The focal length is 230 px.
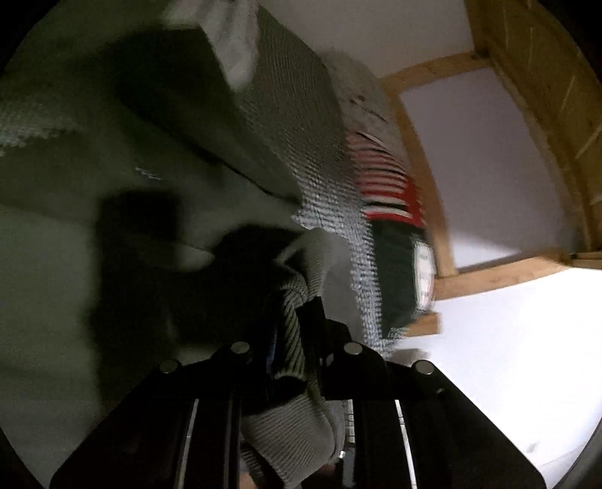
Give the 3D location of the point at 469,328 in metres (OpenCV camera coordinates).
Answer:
(0.792, 0.353, 0.812)

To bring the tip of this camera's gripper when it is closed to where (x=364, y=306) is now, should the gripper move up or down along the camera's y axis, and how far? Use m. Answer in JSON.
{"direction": "down", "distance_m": 0.103}

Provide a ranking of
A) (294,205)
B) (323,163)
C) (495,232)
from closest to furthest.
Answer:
1. (294,205)
2. (323,163)
3. (495,232)

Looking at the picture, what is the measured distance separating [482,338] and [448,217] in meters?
0.597

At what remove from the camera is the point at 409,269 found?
0.649 metres

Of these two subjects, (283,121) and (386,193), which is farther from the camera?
(386,193)

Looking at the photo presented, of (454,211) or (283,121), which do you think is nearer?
(283,121)

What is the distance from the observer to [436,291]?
907 mm

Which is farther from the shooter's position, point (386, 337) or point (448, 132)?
point (448, 132)

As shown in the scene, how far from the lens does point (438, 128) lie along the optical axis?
889mm

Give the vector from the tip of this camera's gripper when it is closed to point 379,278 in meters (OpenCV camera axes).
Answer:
(0.233, 0.043, 0.500)

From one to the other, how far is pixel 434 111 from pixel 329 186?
91.9cm

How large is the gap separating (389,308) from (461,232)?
59.9cm

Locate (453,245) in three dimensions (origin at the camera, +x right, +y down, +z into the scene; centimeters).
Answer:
(70.9, -2.9, 88.4)

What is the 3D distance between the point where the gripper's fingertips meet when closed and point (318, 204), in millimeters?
373

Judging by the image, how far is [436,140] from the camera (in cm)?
90.5

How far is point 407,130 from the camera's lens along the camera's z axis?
3.208 ft

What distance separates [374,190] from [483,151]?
68.9 cm

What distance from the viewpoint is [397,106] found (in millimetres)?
984

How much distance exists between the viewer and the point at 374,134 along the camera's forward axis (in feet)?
2.429

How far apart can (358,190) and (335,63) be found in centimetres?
66.2

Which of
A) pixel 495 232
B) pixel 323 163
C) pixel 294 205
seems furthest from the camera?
pixel 495 232

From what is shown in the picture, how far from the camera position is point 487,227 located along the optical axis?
77.4 centimetres

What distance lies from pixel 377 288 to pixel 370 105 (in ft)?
2.327

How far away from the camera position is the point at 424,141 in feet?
3.096

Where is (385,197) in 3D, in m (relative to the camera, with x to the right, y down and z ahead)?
(0.284, -0.177, 0.700)

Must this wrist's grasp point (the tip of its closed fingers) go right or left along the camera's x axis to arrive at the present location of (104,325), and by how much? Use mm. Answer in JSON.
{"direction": "left", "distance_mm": 170}
